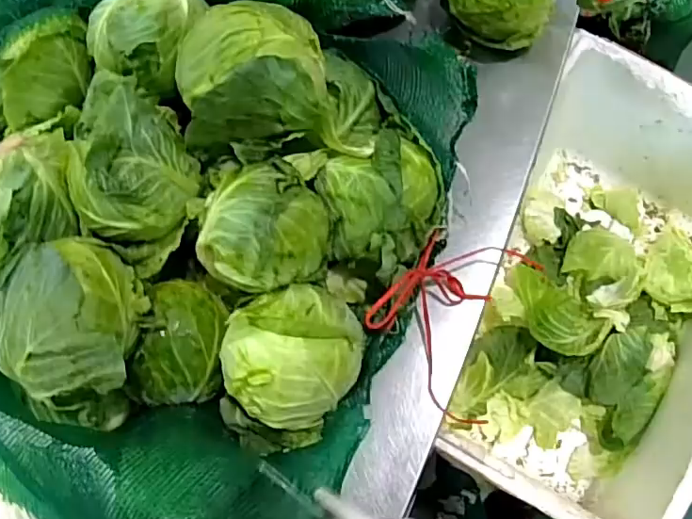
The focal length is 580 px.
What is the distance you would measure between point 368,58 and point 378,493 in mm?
497

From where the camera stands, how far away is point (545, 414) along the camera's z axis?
0.920 m

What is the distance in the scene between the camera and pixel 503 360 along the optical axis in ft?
3.177

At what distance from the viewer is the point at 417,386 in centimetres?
58.6

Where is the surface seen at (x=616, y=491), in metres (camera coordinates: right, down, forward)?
(0.451, 0.369, 0.824)

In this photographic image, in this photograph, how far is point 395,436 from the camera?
0.573 meters

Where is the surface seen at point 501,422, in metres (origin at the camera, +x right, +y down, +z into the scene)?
(0.270, 0.276, 0.944)

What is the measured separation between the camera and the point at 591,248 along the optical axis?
0.977 m

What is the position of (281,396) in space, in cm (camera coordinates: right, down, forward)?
(-5.6, 11.7, 48.7)

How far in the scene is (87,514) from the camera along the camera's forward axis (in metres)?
0.417

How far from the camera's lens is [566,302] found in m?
0.977

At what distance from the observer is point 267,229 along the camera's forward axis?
49.2cm

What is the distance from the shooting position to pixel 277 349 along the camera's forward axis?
18.73 inches
